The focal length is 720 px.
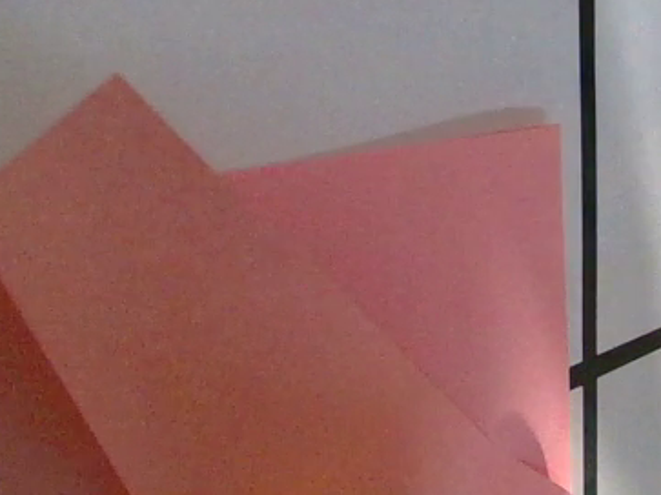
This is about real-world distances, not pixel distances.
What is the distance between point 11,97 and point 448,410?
62 millimetres

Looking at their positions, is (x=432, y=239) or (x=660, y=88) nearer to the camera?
(x=432, y=239)

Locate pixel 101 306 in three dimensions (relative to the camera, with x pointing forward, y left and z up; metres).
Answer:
(0.067, 0.021, -0.005)

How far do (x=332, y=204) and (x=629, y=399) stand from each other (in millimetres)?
73

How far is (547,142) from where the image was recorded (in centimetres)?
10.2

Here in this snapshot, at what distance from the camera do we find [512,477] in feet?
0.336

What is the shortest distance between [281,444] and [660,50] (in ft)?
0.294

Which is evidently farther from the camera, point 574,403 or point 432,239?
point 574,403

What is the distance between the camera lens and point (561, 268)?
106 millimetres

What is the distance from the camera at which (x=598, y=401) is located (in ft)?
0.379

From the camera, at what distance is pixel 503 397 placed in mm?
101

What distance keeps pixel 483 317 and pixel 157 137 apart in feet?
0.165

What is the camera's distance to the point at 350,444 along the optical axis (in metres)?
0.084

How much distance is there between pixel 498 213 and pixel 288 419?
40mm

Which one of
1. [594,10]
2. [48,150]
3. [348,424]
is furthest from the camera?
[594,10]

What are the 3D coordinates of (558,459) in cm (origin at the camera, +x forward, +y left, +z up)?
(11.0, -3.6, -3.4)

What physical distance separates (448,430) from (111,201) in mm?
53

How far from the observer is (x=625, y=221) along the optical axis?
11.6cm

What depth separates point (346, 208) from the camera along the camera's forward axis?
82mm

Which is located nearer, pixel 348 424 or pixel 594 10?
pixel 348 424

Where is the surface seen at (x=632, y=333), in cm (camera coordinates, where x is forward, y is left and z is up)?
(12.0, -5.3, -1.5)

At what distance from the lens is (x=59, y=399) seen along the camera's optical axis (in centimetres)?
6.5

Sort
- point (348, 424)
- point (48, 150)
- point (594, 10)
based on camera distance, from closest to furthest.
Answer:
point (48, 150) < point (348, 424) < point (594, 10)
